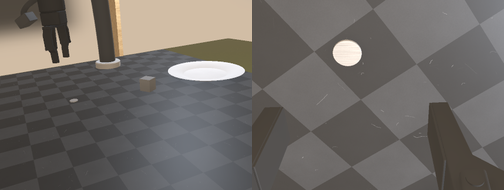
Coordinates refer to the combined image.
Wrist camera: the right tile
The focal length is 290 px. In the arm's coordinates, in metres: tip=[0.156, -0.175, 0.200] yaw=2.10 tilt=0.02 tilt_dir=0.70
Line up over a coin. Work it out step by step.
Coin: at (347, 52)
Spot straight below the gripper: (367, 21)
Offset right in the image ~ -0.015 m
Offset up in the image ~ -0.022 m
Image right, in the arm's axes = (cos(yaw), sin(yaw)) = (cos(2.10), sin(2.10)) = (-0.505, 0.863)
Image up, in the arm's axes = (-sin(yaw), cos(yaw)) = (-0.863, -0.505)
Move = offset right * image right + offset up * image up = -0.015 * (-0.505, 0.863) + (-0.022) * (-0.863, -0.505) = (0.027, -0.002) m
New position = tip + move = (0.156, -0.175) + (0.027, -0.002) = (0.183, -0.177) m
Length of the move = sqrt(0.027**2 + (-0.002)**2) = 0.027 m
Lined up before the move (within 0.02 m)? 0.027 >= 0.02, so no
